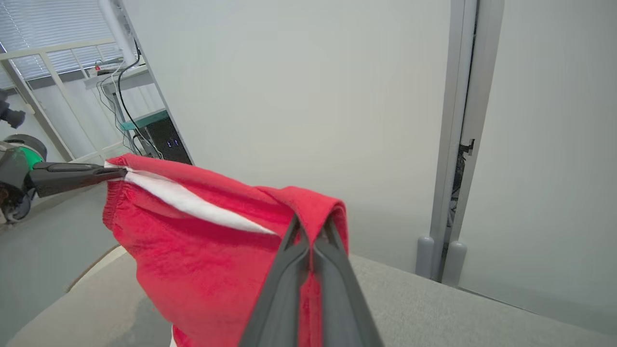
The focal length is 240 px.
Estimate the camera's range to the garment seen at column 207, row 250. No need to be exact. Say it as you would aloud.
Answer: twenty-two centimetres
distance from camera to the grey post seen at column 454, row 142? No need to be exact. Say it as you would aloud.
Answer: forty-seven centimetres
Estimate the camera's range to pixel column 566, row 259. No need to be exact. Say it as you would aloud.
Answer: forty-five centimetres
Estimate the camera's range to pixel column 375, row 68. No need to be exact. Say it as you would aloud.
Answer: forty-eight centimetres
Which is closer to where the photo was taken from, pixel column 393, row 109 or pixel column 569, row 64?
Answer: pixel column 569, row 64
